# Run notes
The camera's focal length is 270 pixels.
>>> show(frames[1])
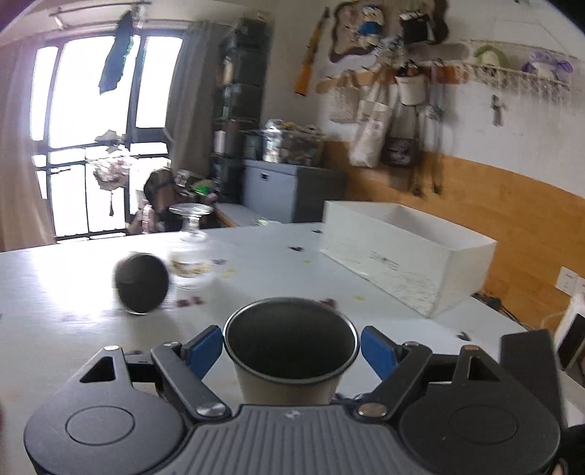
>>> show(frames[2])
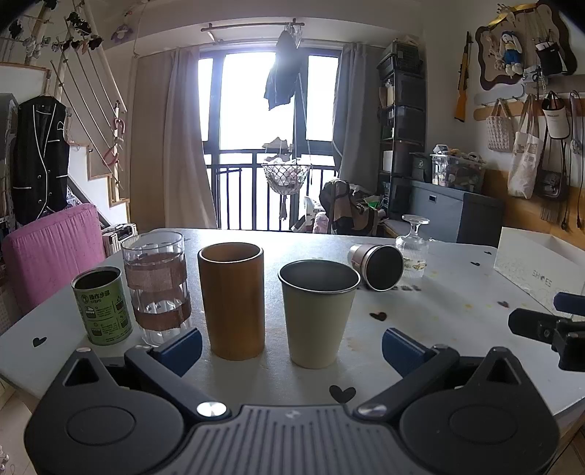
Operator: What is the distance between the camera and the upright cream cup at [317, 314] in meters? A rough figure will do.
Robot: Roughly 0.25 m
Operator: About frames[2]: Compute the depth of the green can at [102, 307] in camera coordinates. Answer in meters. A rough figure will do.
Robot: Roughly 0.27 m
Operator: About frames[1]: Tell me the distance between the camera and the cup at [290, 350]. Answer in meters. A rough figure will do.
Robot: Roughly 0.17 m
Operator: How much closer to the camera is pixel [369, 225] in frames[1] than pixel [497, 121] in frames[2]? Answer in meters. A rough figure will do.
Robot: 0.68 m
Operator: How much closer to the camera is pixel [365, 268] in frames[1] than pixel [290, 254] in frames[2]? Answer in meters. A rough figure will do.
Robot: 0.13 m
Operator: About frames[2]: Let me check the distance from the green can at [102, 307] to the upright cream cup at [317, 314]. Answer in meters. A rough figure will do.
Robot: Roughly 0.26 m
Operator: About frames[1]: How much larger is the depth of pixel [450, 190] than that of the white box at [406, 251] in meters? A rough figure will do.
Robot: Roughly 0.61 m
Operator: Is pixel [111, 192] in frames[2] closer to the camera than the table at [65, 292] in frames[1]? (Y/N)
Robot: N
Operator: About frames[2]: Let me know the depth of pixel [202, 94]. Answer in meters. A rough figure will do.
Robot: Roughly 2.34 m
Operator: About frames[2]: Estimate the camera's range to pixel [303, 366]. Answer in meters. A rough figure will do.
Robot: Roughly 0.29 m
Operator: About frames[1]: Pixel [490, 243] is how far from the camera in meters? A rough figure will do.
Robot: Roughly 0.44 m
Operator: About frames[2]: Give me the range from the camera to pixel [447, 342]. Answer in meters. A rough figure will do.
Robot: Roughly 0.32 m
